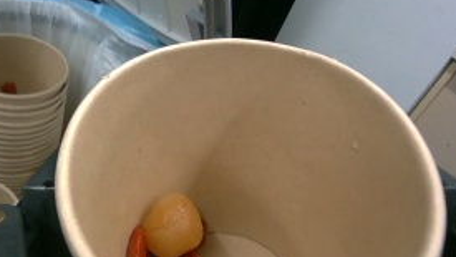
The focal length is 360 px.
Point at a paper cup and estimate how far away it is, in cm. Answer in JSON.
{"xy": [241, 123], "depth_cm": 11.9}
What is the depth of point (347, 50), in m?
1.504
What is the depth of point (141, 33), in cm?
25.8
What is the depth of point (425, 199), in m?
0.068
